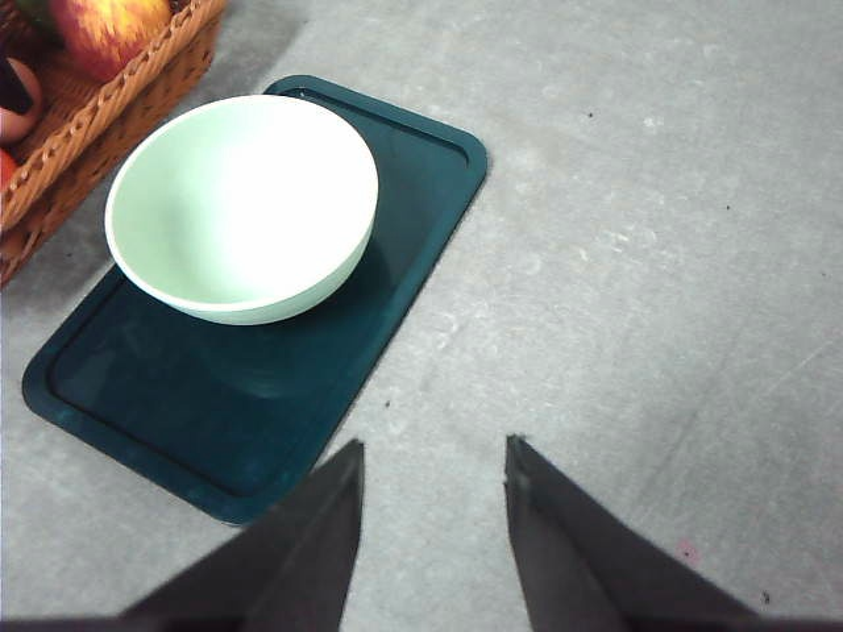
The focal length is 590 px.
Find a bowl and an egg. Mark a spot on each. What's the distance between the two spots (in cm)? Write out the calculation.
Bowl: at (241, 210), depth ≈ 35.1 cm
Egg: at (16, 125), depth ≈ 37.7 cm
Offset across the image ≈ 16.2 cm
Depth offset = 37.7 - 35.1 = 2.6 cm
Straight-line distance = √(offset across the image² + depth offset²) = √(16.2² + 2.6²) = 16.4 cm
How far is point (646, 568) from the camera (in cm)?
7.6
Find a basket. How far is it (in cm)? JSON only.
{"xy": [95, 121], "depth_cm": 32.3}
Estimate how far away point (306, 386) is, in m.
0.314
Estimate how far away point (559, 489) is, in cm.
10.0
